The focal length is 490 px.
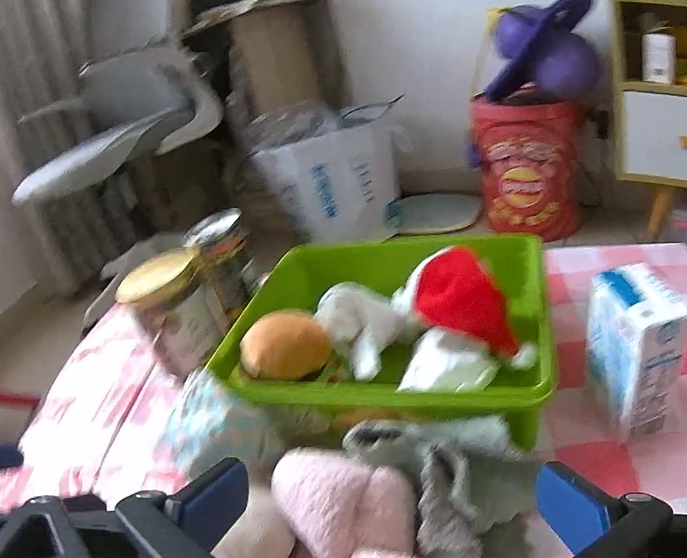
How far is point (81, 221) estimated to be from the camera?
1543 millimetres

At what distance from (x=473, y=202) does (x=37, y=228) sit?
55.69 inches

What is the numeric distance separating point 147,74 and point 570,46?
1014 millimetres

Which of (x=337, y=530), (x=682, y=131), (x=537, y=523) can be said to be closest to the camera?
(x=337, y=530)

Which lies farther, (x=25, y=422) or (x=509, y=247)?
(x=25, y=422)

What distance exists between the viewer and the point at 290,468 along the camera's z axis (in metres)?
0.262

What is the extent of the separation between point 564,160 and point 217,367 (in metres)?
0.967

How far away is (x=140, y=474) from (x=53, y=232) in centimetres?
141.6

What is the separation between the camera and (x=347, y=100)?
4.887ft

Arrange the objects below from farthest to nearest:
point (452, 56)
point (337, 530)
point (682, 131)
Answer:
point (452, 56), point (682, 131), point (337, 530)

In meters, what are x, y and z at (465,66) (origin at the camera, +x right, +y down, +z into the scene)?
(0.315, -0.594, 1.219)

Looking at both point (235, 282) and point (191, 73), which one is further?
point (191, 73)

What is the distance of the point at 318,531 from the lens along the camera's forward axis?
22.7 centimetres

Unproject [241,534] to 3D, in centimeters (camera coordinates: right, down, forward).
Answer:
(-6.2, 14.4, 24.8)

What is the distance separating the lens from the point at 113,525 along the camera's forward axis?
76 millimetres

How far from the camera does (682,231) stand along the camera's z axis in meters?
0.911

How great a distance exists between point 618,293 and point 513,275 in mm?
177

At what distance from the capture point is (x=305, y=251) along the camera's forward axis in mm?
494

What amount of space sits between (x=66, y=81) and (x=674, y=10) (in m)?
1.754

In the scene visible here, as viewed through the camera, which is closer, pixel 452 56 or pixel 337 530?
pixel 337 530

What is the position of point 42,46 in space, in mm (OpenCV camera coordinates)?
(-1048, -845, 1306)

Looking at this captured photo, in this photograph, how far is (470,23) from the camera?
114.1 cm

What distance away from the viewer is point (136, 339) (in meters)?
0.569
